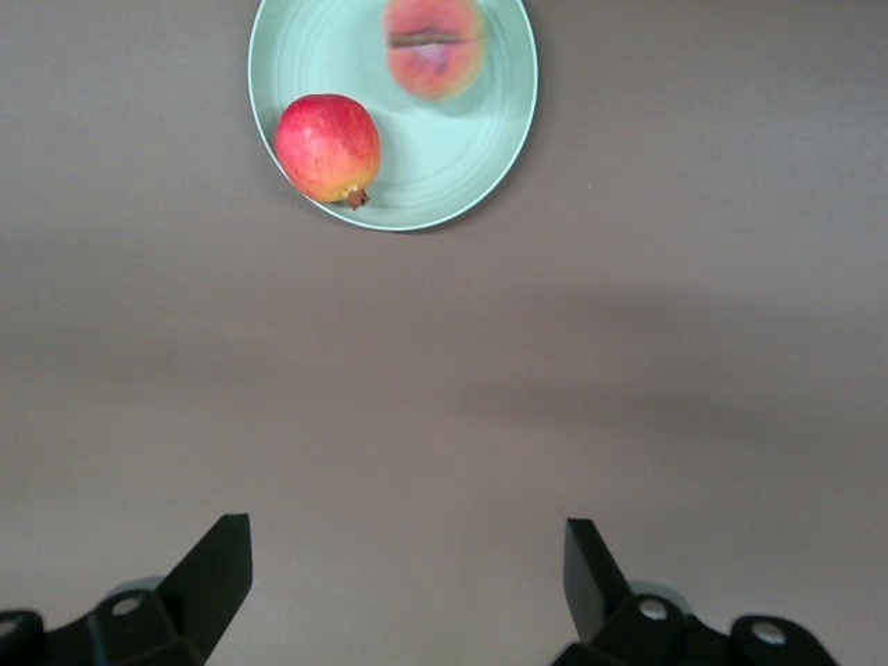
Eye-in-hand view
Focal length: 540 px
fingertip plane to the peach @ x=436, y=38 (millimeters) ... 232
end-effector offset to the plate @ x=451, y=149 (millimeters; positive means left and down and forward) ... -17, -181, +307
range to the pomegranate @ x=328, y=146 from gripper tips (millimeters) ... 303
